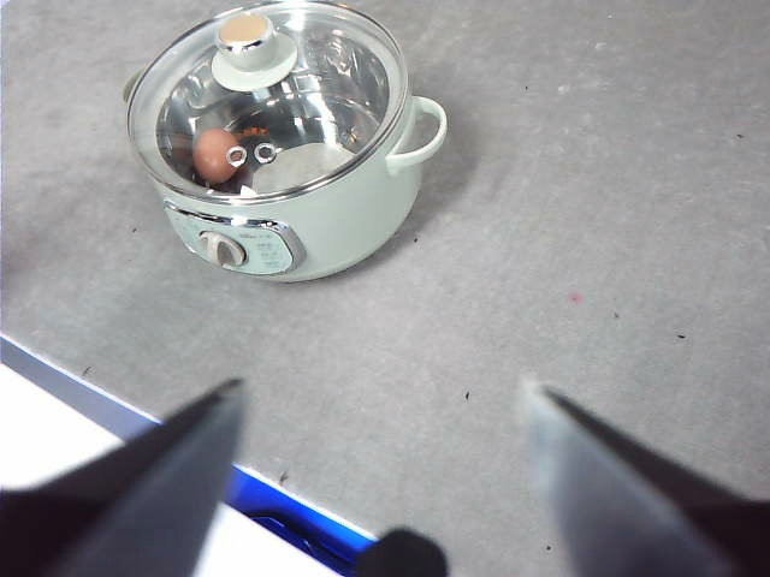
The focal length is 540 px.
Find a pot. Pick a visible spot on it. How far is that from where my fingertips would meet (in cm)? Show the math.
Where the fingertips would meet: at (399, 416), depth ≈ 12.3 cm
Pot: at (326, 230), depth ≈ 44.0 cm
Ahead = object depth - fingertip depth = 44.0 - 12.3 = 31.7 cm
Right of the fingertips ≈ -5.6 cm
Down from the fingertips ≈ -7.6 cm
Distance = sqrt(ahead^2 + right^2 + down^2) = sqrt(31.7^2 + (-5.6)^2 + (-7.6)^2) = 33.1 cm
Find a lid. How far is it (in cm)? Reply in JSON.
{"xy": [271, 101], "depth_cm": 52.8}
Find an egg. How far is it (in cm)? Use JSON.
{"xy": [214, 155], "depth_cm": 49.3}
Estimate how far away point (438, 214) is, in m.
0.54
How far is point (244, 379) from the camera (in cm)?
47.5
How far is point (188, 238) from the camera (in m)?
0.46
